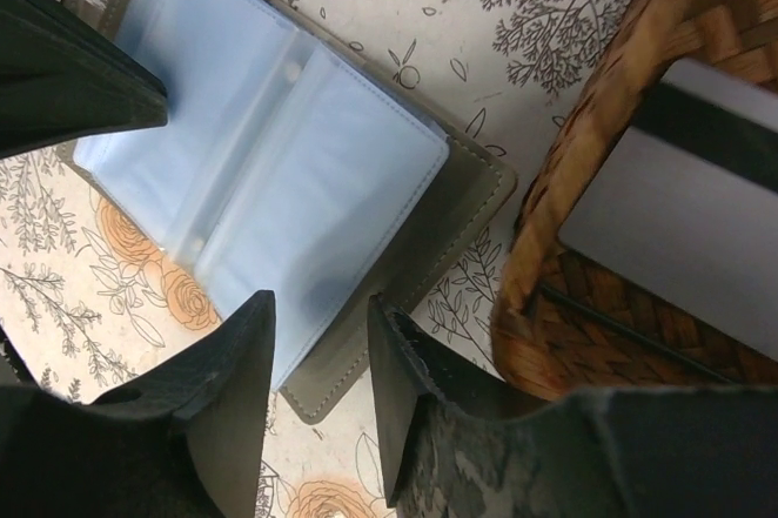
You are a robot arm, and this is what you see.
Input: Looking at this photo, what's the depth of the basket seen at <722, 9>? (Unit: inches) Roughly is fine. Number only.
Output: 5
Input: Exercise: find the lateral displacement from the fingertips to the basket seen at <722, 9>. (Unit: inches) Roughly is fine. Number only. Use signs: + is right.
Output: +4
Input: What about the card holder seen at <275, 183>, within 3.3 in of the jaw tips?
Output: yep
